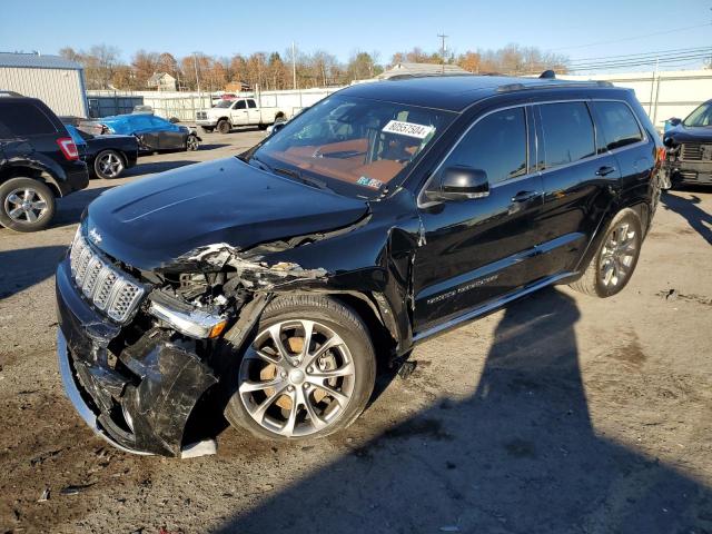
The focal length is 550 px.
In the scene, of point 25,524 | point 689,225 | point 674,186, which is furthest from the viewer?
point 674,186

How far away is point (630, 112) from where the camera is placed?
5250 millimetres

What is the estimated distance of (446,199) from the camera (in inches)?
132

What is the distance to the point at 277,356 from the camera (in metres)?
2.98

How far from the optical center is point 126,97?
144 feet

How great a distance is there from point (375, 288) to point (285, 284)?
57 centimetres

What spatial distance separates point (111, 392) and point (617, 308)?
4.46 m

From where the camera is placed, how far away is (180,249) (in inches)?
107

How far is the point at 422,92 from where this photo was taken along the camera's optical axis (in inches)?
157

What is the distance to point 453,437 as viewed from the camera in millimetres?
3207

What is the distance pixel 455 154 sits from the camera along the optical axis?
352cm

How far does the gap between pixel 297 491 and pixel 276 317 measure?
881 millimetres

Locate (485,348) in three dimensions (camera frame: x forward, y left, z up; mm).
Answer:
(4289, -1015, -640)

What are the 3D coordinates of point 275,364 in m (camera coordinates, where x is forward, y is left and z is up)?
(2.98, 0.44, -0.53)

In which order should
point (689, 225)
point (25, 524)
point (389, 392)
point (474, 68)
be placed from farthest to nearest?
point (474, 68) → point (689, 225) → point (389, 392) → point (25, 524)

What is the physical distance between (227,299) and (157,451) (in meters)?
0.80

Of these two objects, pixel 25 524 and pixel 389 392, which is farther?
pixel 389 392

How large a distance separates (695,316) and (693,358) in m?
0.98

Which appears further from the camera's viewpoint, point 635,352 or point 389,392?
point 635,352

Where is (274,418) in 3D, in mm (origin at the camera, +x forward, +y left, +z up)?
(3109, 464, -862)

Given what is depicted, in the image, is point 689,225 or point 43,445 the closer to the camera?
point 43,445

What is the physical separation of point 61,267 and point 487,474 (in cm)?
281

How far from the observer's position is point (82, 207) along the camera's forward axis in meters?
9.73
